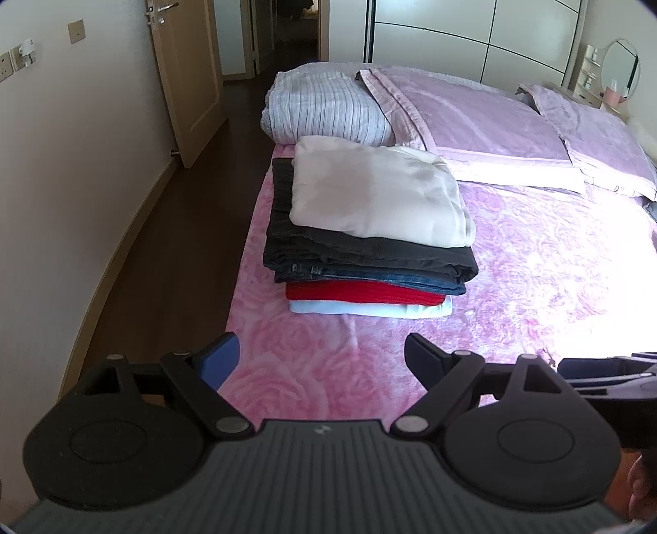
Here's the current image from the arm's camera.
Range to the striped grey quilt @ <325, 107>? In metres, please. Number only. 0.722
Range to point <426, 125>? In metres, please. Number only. 0.674
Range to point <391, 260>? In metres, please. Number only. 0.391
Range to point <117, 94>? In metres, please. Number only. 0.960
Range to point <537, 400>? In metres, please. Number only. 0.061
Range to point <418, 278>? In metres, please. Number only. 0.415
